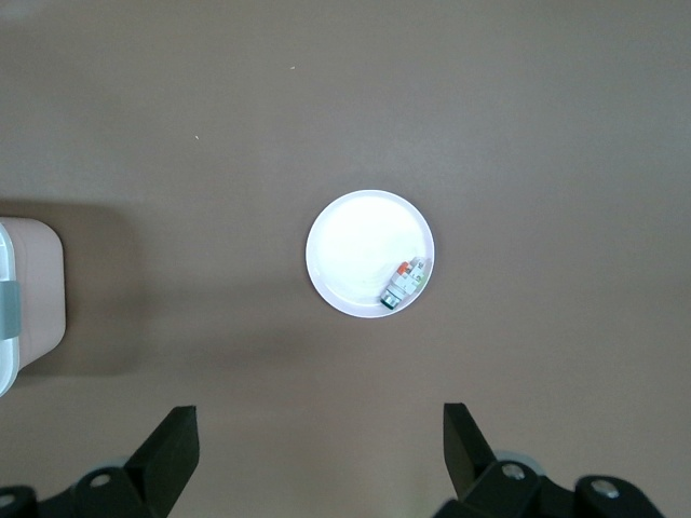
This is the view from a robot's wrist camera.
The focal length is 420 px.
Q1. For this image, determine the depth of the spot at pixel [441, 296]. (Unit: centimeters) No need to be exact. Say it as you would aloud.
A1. sixty-three centimetres

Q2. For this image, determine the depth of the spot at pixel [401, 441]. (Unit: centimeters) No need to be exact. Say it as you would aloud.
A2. sixty-five centimetres

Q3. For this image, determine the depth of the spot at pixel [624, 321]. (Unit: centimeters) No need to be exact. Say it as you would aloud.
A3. sixty-four centimetres

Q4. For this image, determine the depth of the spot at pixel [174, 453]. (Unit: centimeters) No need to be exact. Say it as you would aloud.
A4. thirteen centimetres

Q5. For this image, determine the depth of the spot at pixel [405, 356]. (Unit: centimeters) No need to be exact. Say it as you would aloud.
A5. sixty-three centimetres

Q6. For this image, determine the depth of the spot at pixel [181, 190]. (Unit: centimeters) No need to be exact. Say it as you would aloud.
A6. sixty centimetres

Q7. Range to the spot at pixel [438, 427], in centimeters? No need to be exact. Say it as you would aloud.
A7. sixty-five centimetres

